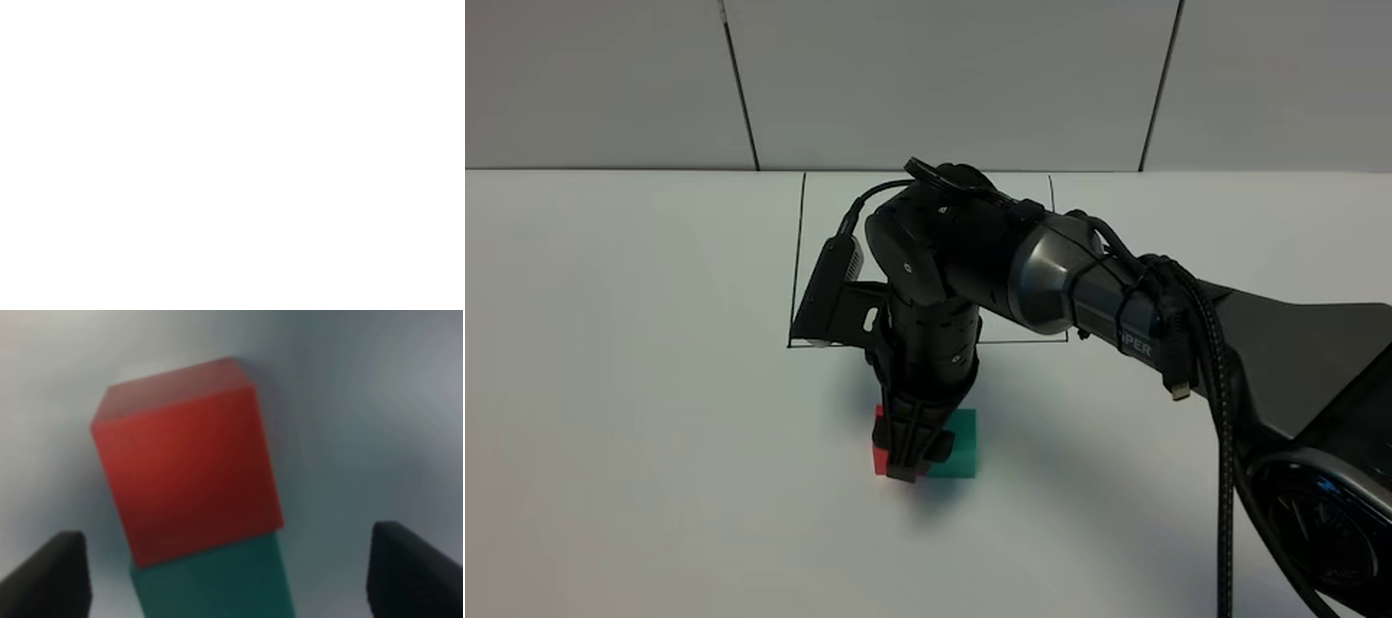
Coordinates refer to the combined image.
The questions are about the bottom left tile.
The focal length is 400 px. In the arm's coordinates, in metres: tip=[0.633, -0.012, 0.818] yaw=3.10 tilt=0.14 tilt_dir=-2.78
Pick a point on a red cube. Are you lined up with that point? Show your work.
Red cube: at (187, 475)
Going straight down, the gripper lands at: (223, 547)
Gap right in the image ≈ -0.011 m
Gap up in the image ≈ 0.028 m
Image right, in the arm's axes = (cos(yaw), sin(yaw)) = (cos(3.10), sin(3.10)) = (-0.999, 0.042)
Image up, in the arm's axes = (-sin(yaw), cos(yaw)) = (-0.042, -0.999)
Move = gap right × image right + gap up × image up = -0.011 × (-0.999, 0.042) + 0.028 × (-0.042, -0.999) = (0.010, -0.028) m
Target = tip + move = (0.633, -0.012) + (0.010, -0.028) = (0.643, -0.040) m
Distance to move = √(0.010² + (-0.028)²) = 0.030 m
Lined up (within 0.02 m)? 0.030 ≥ 0.02, so no
